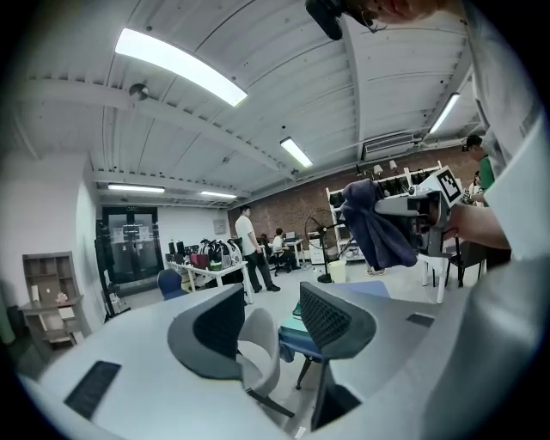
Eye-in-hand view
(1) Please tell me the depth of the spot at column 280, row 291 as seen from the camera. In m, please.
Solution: 2.390 m
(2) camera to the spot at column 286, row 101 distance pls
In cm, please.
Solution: 150.4 cm
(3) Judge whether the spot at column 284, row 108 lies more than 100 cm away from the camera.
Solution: yes
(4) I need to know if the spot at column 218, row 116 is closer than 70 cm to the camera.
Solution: no
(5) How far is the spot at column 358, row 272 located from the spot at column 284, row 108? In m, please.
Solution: 3.407 m
